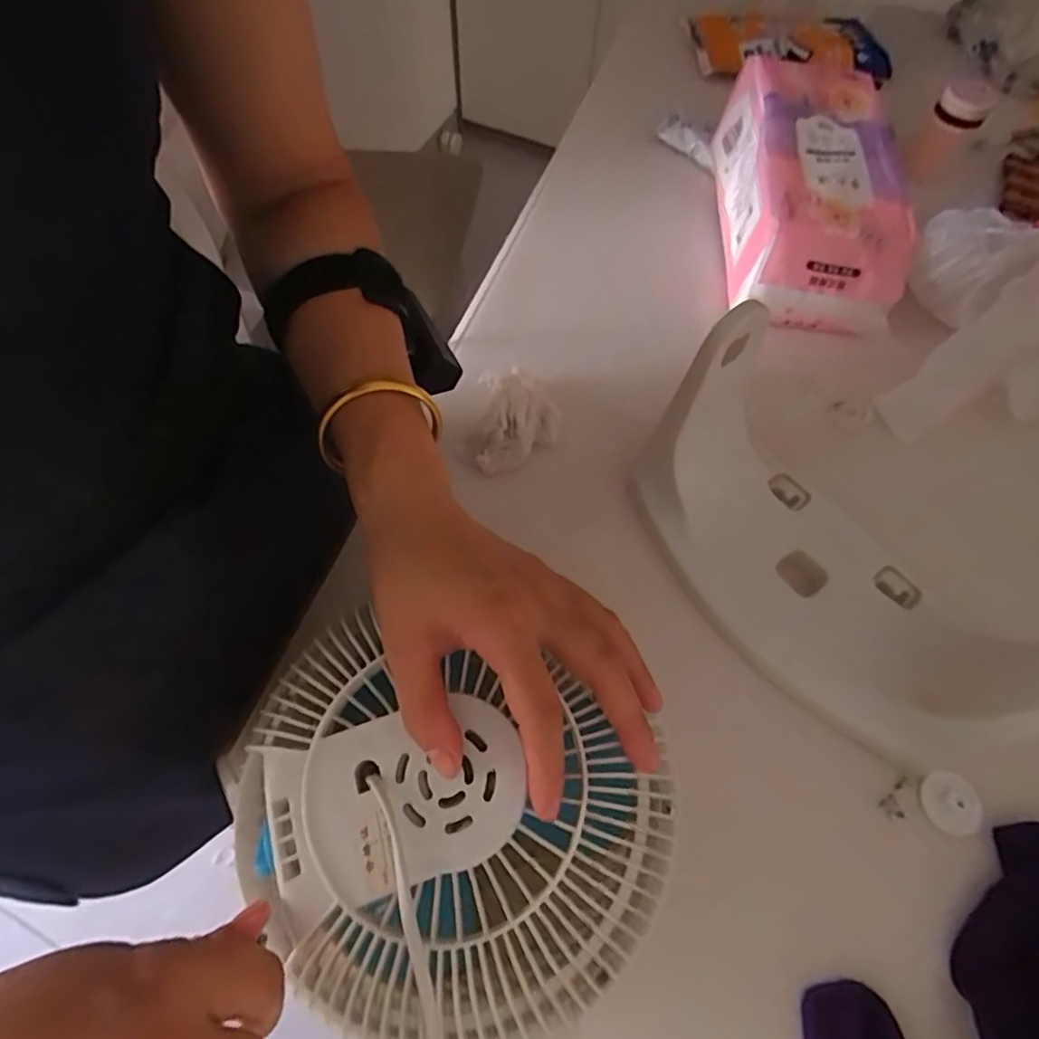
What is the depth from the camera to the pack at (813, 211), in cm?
55.2
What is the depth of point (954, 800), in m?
0.361
